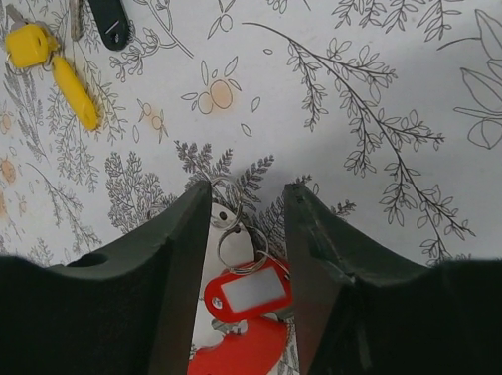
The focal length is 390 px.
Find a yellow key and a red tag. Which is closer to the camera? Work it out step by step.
Yellow key: pixel (70, 86), depth: about 21.5 cm
Red tag: pixel (236, 298), depth: about 17.5 cm
Comparison: 17.5 < 21.5
Closer to the camera: red tag
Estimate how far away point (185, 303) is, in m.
0.097
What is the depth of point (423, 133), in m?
0.129
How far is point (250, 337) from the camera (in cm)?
18.1
